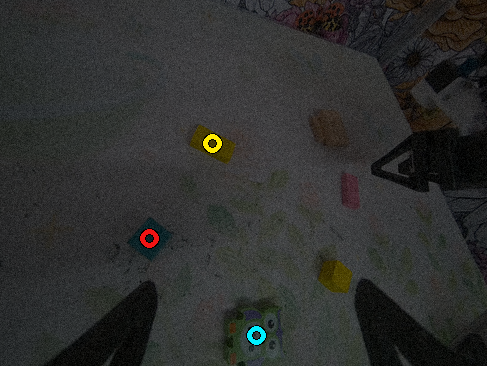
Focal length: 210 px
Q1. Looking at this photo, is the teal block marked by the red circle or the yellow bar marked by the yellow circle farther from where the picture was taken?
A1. yellow bar

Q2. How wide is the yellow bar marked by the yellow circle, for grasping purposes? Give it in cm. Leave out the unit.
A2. 3.3

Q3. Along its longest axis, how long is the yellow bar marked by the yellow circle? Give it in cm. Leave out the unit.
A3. 6.1

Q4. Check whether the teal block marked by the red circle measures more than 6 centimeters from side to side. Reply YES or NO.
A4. NO

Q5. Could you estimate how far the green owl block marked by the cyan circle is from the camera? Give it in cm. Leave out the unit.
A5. 23.1

